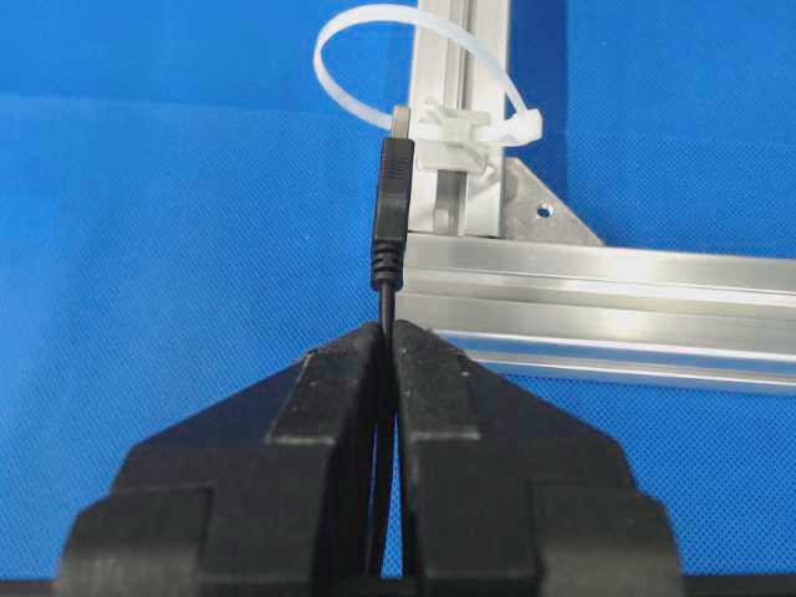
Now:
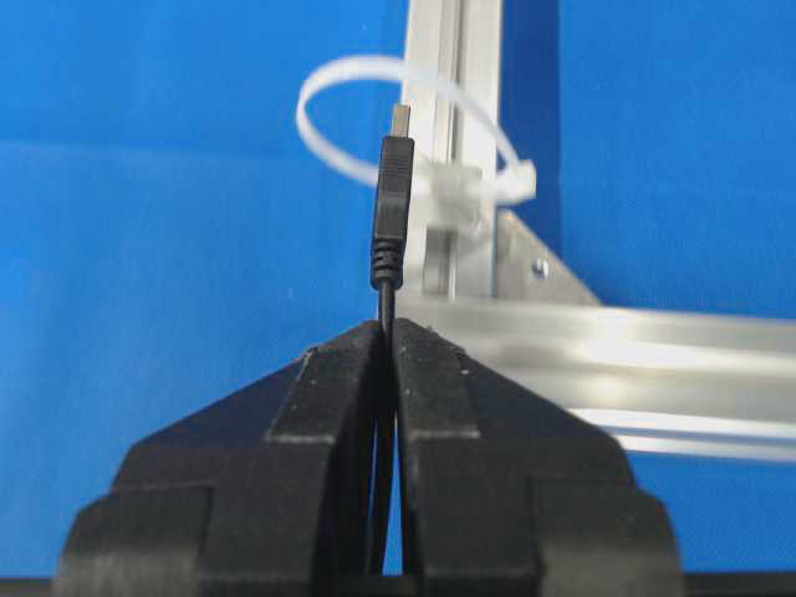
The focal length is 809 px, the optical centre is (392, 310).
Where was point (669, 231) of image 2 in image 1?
[672, 177]
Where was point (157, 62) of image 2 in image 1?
[173, 14]
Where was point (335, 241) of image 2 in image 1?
[348, 187]
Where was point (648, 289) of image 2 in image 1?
[651, 231]
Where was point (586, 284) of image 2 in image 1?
[589, 226]
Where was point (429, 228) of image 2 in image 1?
[440, 170]
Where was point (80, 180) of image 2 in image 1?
[101, 130]
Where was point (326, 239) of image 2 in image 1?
[340, 185]
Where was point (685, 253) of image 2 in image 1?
[687, 197]
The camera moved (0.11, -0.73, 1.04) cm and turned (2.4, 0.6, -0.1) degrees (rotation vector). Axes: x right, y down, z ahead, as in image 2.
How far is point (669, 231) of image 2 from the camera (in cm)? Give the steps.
Same point in image 1: (672, 177)
Lens distortion: small
With the camera's turn undone = (672, 177) rotated by (-2.4, -0.6, 0.1) degrees = (661, 212)
Parallax in y = 212 - 231 = -19 px
Pixels from centre = 212 - 310 = -98 px
Depth = (focal length * move down - pixels from centre * move ahead) / parallax = (809 * (-0.73) - (-98) * 1.04) / (-19) = (-590.57 - (-101.92)) / (-19) = -488.65 / (-19) = 25.7 cm
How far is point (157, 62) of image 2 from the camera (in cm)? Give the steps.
Same point in image 1: (173, 14)
Lens distortion: small
With the camera's turn undone = (173, 14) rotated by (-2.4, -0.6, 0.1) degrees = (168, 51)
Parallax in x = 168 - 157 = 11 px
Pixels from centre = 168 - 392 = -224 px
Depth = (focal length * move right - pixels from centre * move ahead) / parallax = (809 * 0.11 - (-224) * 1.04) / 11 = (88.99 - (-232.96)) / 11 = 321.95 / 11 = 29.3 cm
